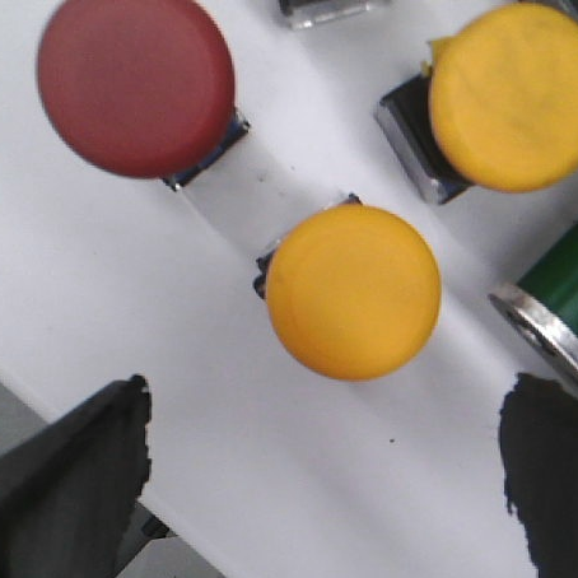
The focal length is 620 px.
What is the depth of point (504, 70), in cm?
13.1
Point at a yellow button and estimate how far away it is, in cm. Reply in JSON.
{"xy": [352, 279], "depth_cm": 13.3}
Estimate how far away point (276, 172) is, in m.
0.204
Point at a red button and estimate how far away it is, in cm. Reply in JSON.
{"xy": [134, 73], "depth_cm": 12.3}
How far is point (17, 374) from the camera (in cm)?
20.4
